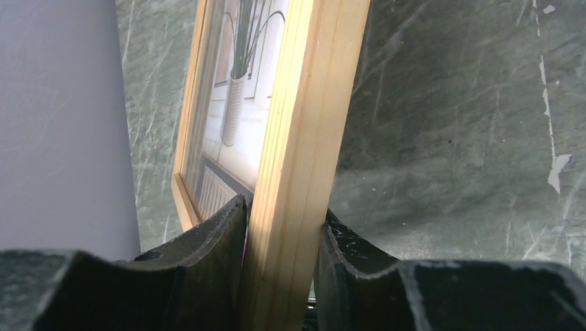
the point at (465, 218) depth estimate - 0.273 m.
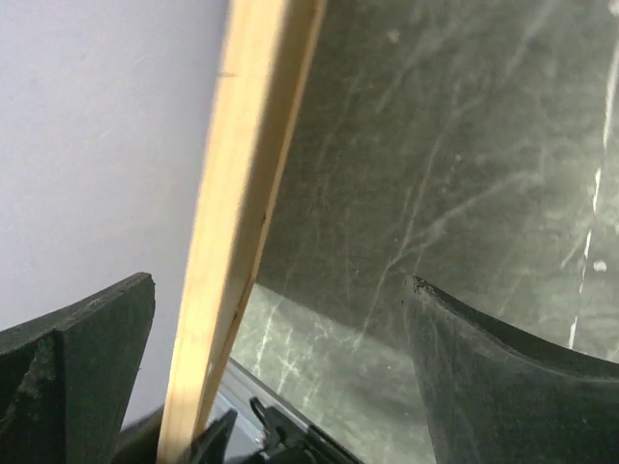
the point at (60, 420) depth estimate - 0.088 m.
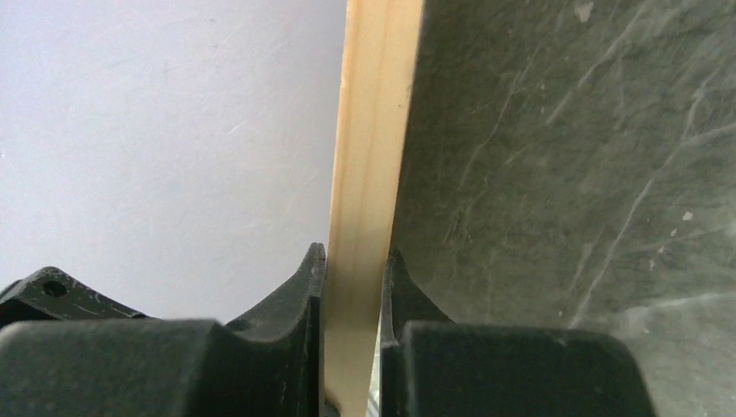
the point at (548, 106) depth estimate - 0.254 m.
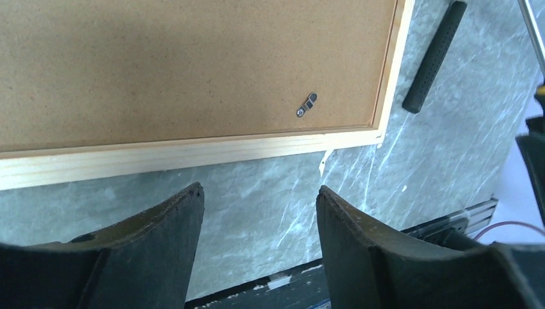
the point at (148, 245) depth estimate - 0.082 m.
